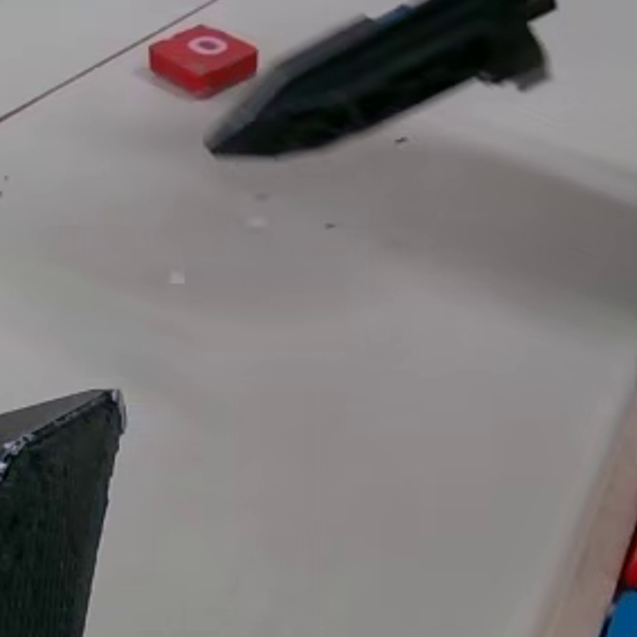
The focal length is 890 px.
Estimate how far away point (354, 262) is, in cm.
25.9
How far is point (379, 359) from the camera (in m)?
0.232
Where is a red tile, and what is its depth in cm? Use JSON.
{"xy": [205, 55], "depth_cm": 32.4}
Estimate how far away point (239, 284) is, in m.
0.247
